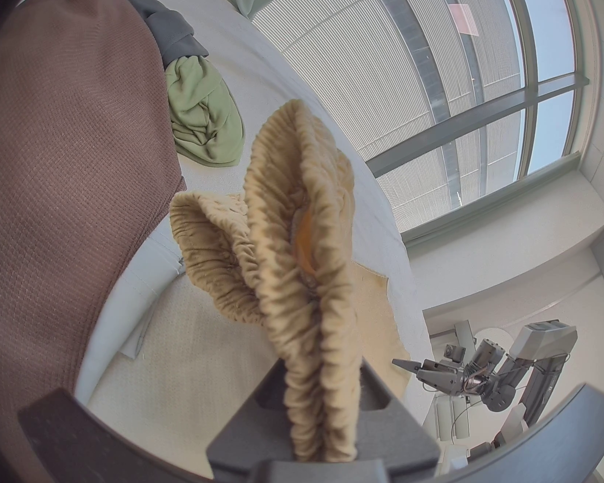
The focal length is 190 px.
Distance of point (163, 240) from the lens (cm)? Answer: 11 cm.
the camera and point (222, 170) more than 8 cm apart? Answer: yes
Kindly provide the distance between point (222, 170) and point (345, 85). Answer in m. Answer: Around 1.19 m.
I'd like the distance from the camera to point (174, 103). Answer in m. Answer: About 0.13 m from the camera.
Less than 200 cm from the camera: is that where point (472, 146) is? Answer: yes
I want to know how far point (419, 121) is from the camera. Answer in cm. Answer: I'd say 109 cm.
